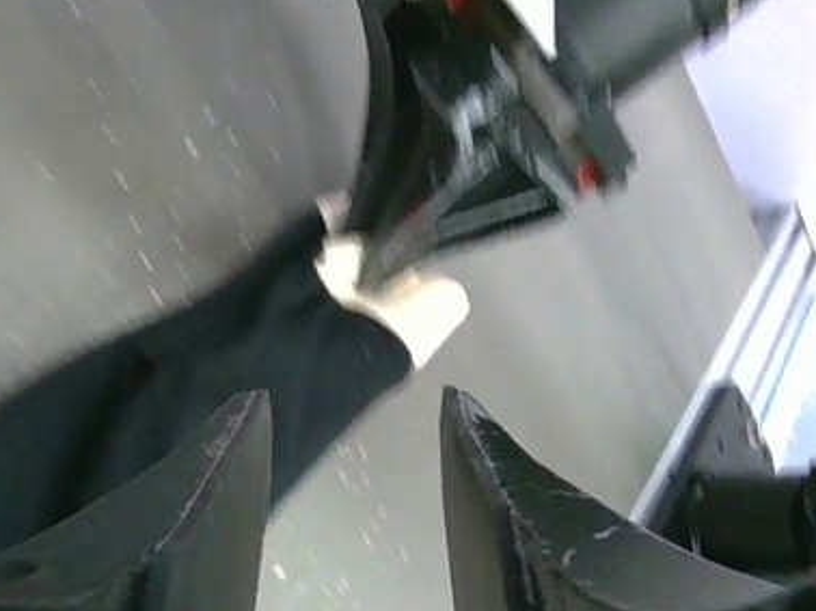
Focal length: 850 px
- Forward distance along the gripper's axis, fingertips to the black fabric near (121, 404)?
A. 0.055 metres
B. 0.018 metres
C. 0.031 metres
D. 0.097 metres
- A
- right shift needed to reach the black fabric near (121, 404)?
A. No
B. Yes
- A
